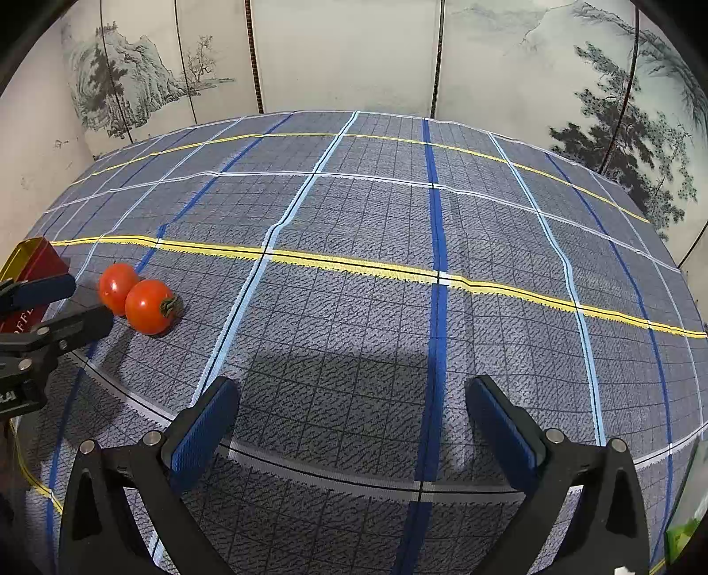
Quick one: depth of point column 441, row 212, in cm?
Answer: 18.4 centimeters.
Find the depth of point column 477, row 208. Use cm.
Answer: 19.1 centimeters.
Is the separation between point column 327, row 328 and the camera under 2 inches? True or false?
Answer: False.
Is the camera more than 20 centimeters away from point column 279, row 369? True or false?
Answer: False.
